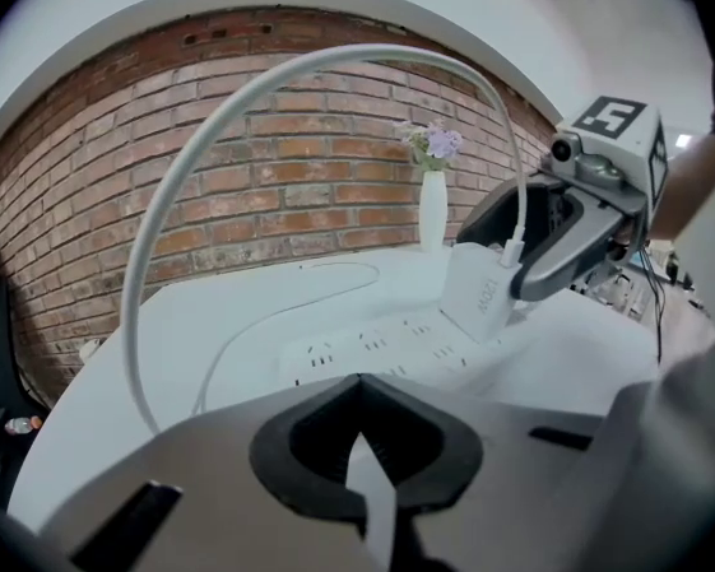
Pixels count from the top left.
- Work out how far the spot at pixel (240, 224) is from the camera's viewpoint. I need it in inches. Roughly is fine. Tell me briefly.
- 16 inches from the camera.
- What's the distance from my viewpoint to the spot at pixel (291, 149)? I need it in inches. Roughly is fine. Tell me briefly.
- Depth: 15 inches.
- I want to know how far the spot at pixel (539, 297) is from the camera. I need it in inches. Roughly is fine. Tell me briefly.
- Around 4 inches.
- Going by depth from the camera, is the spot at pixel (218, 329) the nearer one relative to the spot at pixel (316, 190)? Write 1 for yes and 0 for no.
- 1
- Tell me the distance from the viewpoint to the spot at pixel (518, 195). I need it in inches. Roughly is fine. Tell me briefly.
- About 5 inches from the camera.
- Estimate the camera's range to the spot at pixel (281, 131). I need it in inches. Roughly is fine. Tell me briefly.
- 14 inches.
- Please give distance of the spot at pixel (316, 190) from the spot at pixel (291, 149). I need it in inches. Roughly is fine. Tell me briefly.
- Close to 5 inches.
